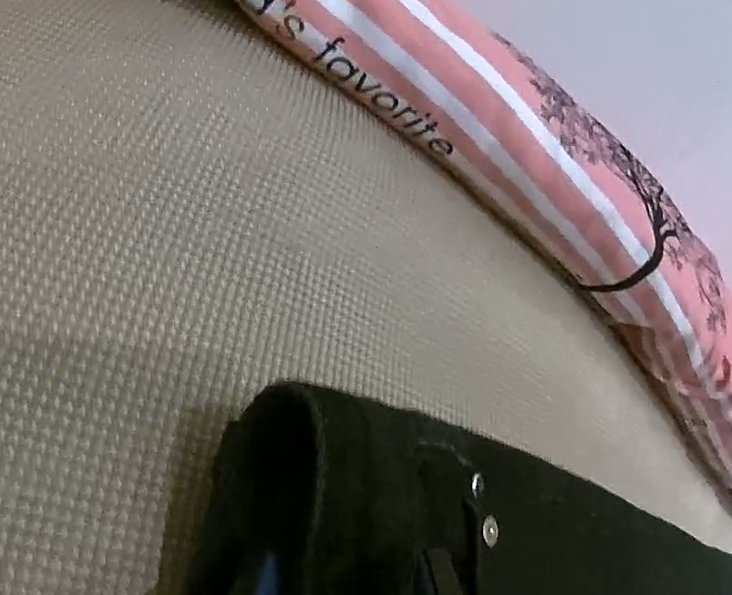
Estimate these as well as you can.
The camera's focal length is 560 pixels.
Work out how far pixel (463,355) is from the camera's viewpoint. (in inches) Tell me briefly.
8.2 inches from the camera.
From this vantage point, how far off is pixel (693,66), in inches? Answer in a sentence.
Its depth is about 14.4 inches.
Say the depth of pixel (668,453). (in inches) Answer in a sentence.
I'd say 14.6 inches.
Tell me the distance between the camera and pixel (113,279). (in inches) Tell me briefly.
About 4.9 inches.
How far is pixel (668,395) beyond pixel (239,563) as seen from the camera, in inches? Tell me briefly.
Around 10.9 inches deeper.
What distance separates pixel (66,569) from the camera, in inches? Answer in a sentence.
I'd estimate 3.5 inches.
